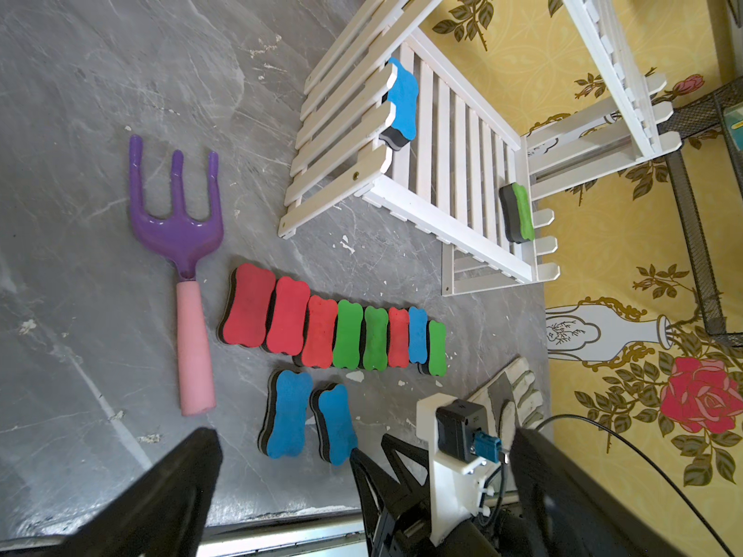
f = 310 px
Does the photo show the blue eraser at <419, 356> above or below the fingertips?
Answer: above
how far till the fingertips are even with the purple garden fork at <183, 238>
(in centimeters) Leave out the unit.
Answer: 19.5
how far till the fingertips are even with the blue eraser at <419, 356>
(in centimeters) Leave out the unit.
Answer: 26.4
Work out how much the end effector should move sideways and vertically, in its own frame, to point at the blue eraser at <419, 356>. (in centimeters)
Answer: right 8.1, down 20.0
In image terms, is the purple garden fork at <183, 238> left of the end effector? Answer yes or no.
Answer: yes
